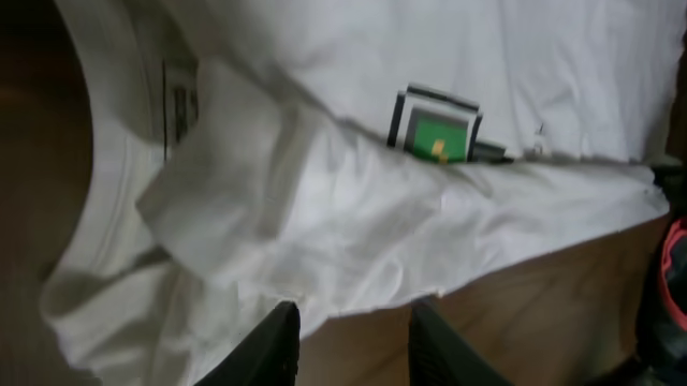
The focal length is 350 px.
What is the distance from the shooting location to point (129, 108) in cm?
14.9

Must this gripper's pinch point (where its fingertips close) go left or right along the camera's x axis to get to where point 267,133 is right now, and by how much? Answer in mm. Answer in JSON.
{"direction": "left", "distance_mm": 34}

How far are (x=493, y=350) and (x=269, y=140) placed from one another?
12.36 inches

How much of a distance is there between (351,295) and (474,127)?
0.502 ft

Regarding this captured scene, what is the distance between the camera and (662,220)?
0.504m

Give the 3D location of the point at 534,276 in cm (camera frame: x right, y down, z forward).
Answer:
(19.2, 8.4, 35.3)

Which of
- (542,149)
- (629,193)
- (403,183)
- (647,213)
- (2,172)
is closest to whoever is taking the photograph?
(2,172)

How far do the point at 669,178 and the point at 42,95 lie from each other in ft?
1.845

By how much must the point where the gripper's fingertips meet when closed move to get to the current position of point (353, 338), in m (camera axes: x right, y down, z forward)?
(0.006, 0.068, 0.149)

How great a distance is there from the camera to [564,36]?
29.9 cm

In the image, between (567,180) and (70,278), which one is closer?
(70,278)

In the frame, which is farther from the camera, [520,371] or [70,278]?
[520,371]

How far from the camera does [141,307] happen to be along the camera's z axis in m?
0.168

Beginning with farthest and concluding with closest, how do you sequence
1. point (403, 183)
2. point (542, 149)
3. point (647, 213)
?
point (647, 213) > point (542, 149) > point (403, 183)

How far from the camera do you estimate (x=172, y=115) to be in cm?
15.8

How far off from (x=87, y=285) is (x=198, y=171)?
0.077 meters

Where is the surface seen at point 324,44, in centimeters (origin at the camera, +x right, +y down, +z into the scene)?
(-1.2, -8.1, 18.9)

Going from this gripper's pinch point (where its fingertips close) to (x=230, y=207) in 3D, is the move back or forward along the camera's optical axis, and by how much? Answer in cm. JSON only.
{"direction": "forward", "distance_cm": 4.9}

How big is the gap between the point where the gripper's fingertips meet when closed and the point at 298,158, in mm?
84

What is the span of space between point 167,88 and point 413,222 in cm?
15.5

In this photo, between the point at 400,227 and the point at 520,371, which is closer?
the point at 400,227

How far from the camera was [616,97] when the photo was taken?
0.366 m

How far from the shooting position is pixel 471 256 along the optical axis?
279mm

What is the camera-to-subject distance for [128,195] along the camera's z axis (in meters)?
0.155

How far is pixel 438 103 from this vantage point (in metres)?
0.239

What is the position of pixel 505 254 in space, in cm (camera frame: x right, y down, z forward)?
(14.0, 5.4, 30.6)

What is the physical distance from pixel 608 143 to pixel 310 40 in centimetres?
36.1
